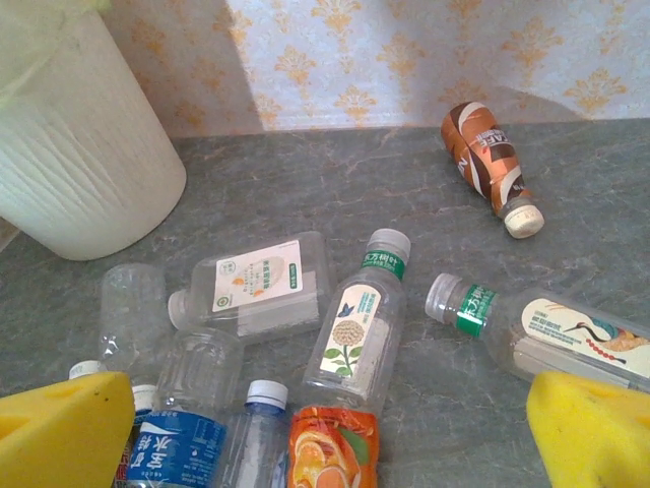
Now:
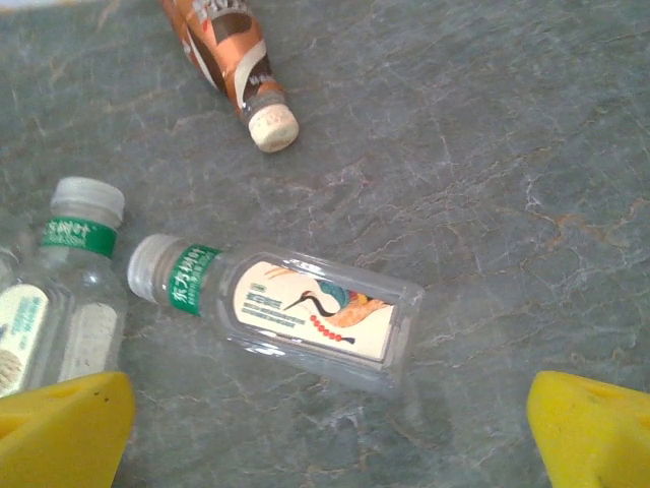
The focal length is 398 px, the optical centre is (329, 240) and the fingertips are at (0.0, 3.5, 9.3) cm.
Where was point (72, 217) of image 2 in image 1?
[388, 252]
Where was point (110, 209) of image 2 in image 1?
[406, 254]
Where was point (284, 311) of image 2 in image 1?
[564, 332]
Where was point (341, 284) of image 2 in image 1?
[610, 323]
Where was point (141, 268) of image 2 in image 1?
[439, 293]
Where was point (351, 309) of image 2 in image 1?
[621, 340]
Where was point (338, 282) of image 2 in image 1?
[607, 321]
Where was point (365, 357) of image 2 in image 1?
[637, 374]
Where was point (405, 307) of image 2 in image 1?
out of view
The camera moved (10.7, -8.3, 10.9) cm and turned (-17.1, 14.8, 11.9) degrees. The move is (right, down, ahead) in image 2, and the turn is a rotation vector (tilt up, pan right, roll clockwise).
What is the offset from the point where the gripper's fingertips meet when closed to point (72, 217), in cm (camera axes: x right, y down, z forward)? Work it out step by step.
In image 1: (388, 252)
Lens distortion: small
Without the rotation = (388, 252) rotated by (17.1, -14.8, -11.9) degrees = (273, 129)
Disparity in x = 273 - 72 = 201 px
Pixels from centre = 273 - 329 = -56 px
Depth = (focal length * move right - pixels from centre * move ahead) / disparity = (398 * 10.7 - (-56) * 10.9) / 201 = (4258.6 - (-610.4)) / 201 = 4869 / 201 = 24.2 cm
Right of the camera ~ -15.8 cm
Down from the camera ~ -1.5 cm
Offset = (right, down, depth) - fingertips = (-15.8, -1.5, 24.2) - (0.0, 3.5, 9.3) = (-15.8, -5.0, 14.9) cm
Between the fingers? no
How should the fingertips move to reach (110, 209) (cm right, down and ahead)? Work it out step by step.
In image 1: (406, 254)
Lens distortion: small
Without the rotation = (406, 254) rotated by (17.1, -14.8, -11.9) degrees = (292, 128)
Disparity in x = 292 - 110 = 182 px
Pixels from centre = 292 - 329 = -37 px
Depth = (focal length * move right - pixels from centre * move ahead) / disparity = (398 * 10.7 - (-37) * 10.9) / 182 = (4258.6 - (-403.3)) / 182 = 4661.9 / 182 = 25.6 cm
Right of the camera = (x - centre x) * depth / focal length = (110 - 329) * 25.6 / 398 = -14.1 cm
Down from the camera = (y - centre y) * depth / focal length = (209 - 240) * 25.6 / 398 = -2.0 cm
Offset = (right, down, depth) - fingertips = (-14.1, -2.0, 25.6) - (0.0, 3.5, 9.3) = (-14.1, -5.5, 16.3) cm
Between the fingers? no
